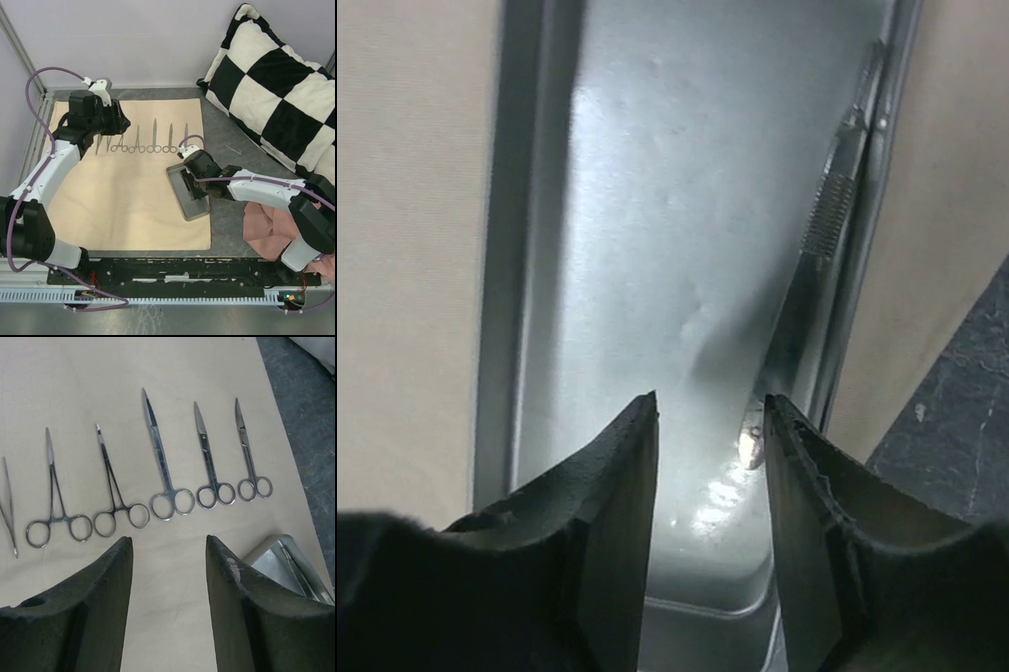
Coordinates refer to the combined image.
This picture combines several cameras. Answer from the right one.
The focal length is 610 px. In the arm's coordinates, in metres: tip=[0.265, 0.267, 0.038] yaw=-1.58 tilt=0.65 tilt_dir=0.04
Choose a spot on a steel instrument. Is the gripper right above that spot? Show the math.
Steel instrument: pixel (837, 189)
Going straight down, the gripper lands at: (714, 375)
Error right in the picture ≈ 0.034 m
Error up in the picture ≈ 0.052 m
Picture right, in the arm's axes = (cos(yaw), sin(yaw)) = (cos(-1.58), sin(-1.58)) = (-0.009, -1.000)
Picture up, in the arm's axes = (-sin(yaw), cos(yaw)) = (1.000, -0.009)
Move = error right * picture right + error up * picture up = 0.034 * (-0.009, -1.000) + 0.052 * (1.000, -0.009) = (0.052, -0.034) m
Goal = tip + move = (0.265, 0.267) + (0.052, -0.034) = (0.317, 0.233) m
Distance to move = sqrt(0.052^2 + (-0.034)^2) = 0.062 m
Lined up (within 0.02 m)? 0.062 >= 0.02, so no
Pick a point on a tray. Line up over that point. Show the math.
Tray: pixel (616, 210)
Going straight down, the gripper lands at: (714, 375)
Error right in the picture ≈ -0.025 m
Error up in the picture ≈ 0.047 m
Picture right, in the arm's axes = (cos(yaw), sin(yaw)) = (cos(-1.58), sin(-1.58)) = (-0.009, -1.000)
Picture up, in the arm's axes = (-sin(yaw), cos(yaw)) = (1.000, -0.009)
Move = error right * picture right + error up * picture up = -0.025 * (-0.009, -1.000) + 0.047 * (1.000, -0.009) = (0.047, 0.025) m
Goal = tip + move = (0.265, 0.267) + (0.047, 0.025) = (0.312, 0.292) m
Distance to move = sqrt(0.047^2 + 0.025^2) = 0.053 m
Lined up to begin with (within 0.02 m)? 0.053 >= 0.02, so no
